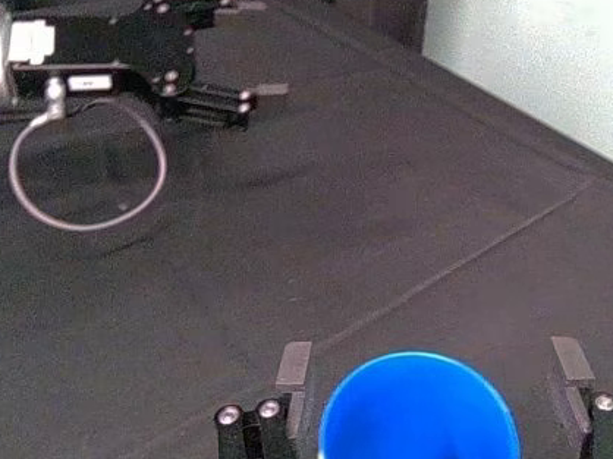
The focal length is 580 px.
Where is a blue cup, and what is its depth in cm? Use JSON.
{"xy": [412, 414], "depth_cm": 22.3}
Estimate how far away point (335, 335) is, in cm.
33.1
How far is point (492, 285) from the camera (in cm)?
37.2
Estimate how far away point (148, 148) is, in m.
0.464
